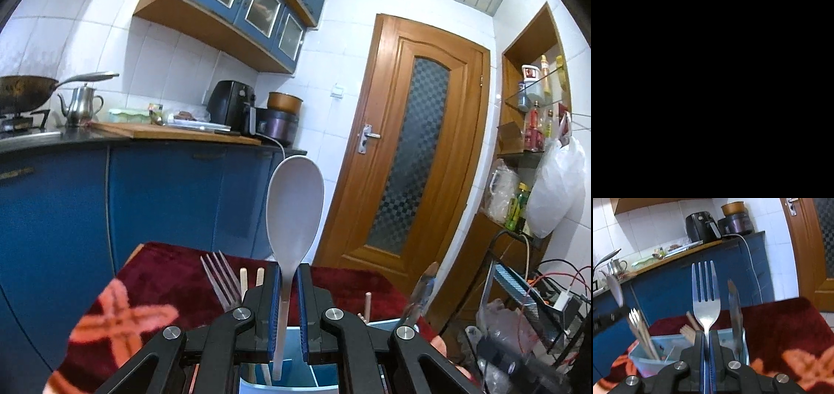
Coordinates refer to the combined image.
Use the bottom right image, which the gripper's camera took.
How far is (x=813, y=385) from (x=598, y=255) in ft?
4.450

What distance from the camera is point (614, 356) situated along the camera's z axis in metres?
0.642

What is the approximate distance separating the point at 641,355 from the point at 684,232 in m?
1.372

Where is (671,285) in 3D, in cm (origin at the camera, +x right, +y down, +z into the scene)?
(-22.7, -5.6, 83.6)

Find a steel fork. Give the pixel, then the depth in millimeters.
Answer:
(707, 311), 137 millimeters

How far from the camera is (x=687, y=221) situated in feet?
3.950

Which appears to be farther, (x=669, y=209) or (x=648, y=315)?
(x=669, y=209)

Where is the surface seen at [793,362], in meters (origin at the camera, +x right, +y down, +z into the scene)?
(0.148, 0.121, 0.244)

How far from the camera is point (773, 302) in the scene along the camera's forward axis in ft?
1.554

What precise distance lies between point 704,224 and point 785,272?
0.880 m

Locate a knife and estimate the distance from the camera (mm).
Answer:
(735, 319), 208 mm

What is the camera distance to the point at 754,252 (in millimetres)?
1311

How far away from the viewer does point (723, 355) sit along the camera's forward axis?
0.093 m

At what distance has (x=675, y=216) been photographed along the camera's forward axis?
4.341 feet

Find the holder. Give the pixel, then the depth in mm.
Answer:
[645,360], 208 mm

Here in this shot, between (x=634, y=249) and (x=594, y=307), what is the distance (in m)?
0.713

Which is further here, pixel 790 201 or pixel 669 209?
pixel 669 209

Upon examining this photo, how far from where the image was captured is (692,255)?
904mm

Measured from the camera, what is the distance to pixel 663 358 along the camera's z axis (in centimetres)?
27.6

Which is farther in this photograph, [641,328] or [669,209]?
[669,209]
